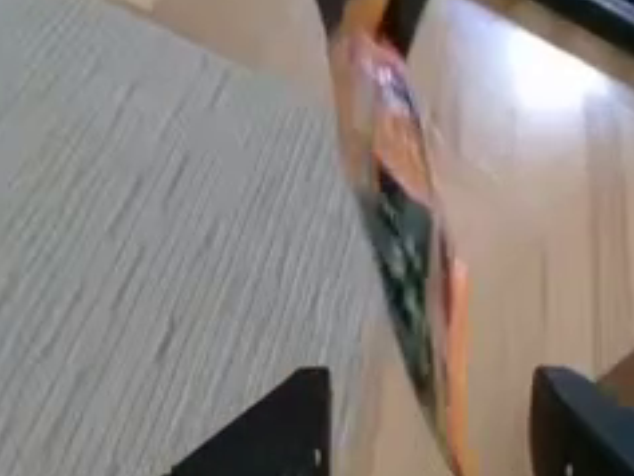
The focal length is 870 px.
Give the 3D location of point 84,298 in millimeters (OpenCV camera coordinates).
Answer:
(-75, 20, 281)

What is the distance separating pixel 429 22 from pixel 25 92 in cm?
23.7

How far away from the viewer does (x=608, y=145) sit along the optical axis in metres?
0.479

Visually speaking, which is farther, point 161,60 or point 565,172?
point 565,172

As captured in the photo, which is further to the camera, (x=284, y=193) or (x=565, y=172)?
(x=565, y=172)

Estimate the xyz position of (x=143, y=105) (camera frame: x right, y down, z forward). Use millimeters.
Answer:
(-68, -52, 344)

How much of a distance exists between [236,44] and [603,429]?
0.332m

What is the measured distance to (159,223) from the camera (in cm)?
31.3

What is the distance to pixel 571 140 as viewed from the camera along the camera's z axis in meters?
0.464

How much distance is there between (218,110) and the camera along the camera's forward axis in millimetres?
361

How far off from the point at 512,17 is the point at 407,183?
0.414 m

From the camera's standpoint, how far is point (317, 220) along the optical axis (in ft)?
1.137

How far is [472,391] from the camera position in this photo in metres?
0.330

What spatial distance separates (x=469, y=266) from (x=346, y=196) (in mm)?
61

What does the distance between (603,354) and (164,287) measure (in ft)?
0.641

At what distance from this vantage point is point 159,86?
1.160 ft

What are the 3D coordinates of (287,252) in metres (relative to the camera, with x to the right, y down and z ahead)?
(-0.011, 0.006, 0.330)

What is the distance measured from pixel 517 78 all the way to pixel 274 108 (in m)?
0.168

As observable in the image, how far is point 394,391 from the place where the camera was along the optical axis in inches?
12.32

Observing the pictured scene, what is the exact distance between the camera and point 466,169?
1.347 feet
